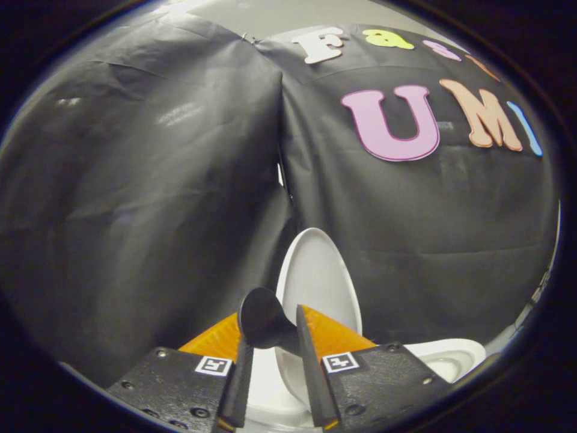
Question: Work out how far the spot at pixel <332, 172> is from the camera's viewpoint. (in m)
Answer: 0.554 m, roughly.

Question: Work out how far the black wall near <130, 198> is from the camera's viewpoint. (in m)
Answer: 0.209 m, roughly.

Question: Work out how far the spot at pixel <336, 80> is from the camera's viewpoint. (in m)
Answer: 0.550 m, roughly.

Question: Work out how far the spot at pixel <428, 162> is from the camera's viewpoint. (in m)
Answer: 0.441 m, roughly.

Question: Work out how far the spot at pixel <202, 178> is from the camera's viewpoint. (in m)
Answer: 0.297 m, roughly.

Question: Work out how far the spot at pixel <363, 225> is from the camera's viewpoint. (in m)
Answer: 0.532 m, roughly.

